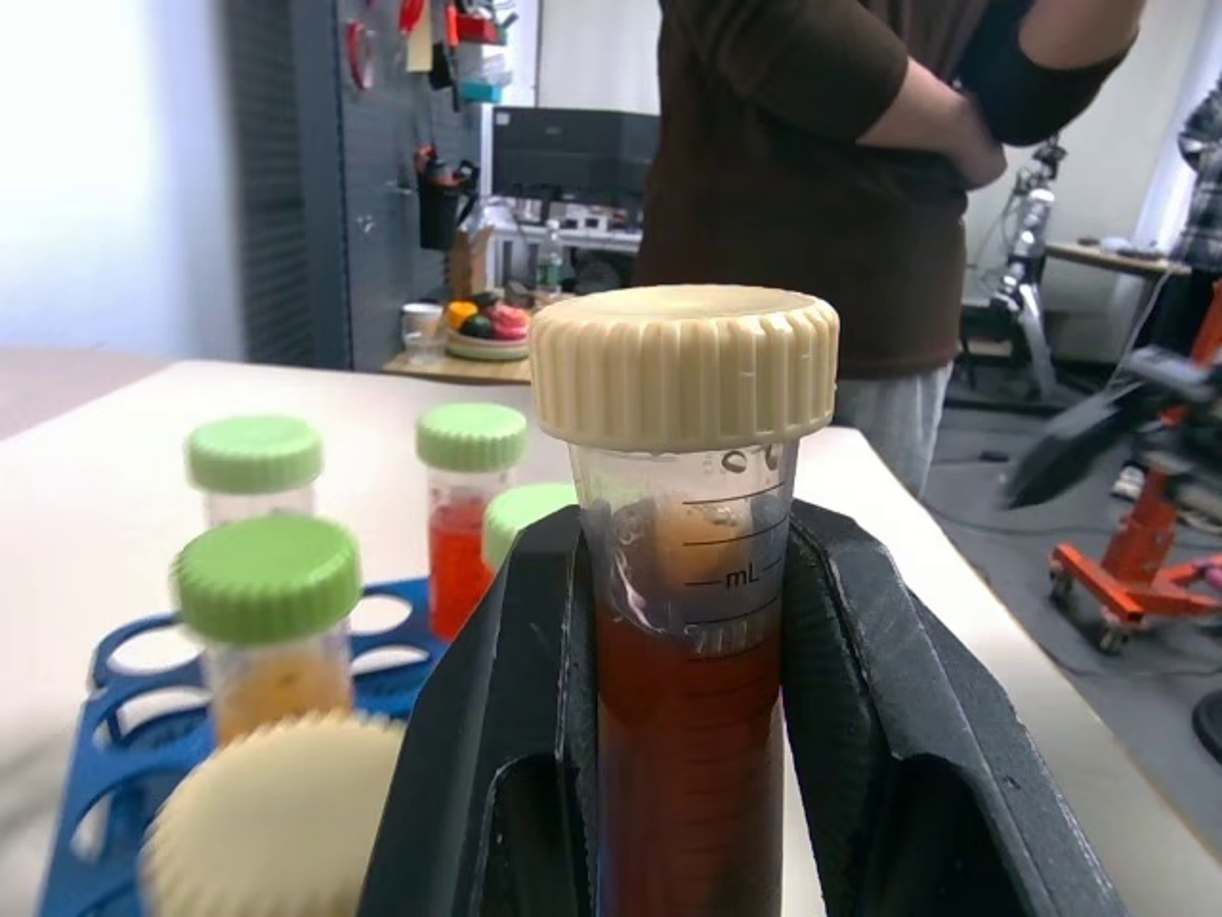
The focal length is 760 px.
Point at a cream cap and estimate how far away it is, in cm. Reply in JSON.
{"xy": [646, 367], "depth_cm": 6.7}
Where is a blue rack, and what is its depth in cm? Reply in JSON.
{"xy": [128, 768], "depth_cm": 18.7}
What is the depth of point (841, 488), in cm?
56.0
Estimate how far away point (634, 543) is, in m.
0.077
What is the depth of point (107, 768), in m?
0.186
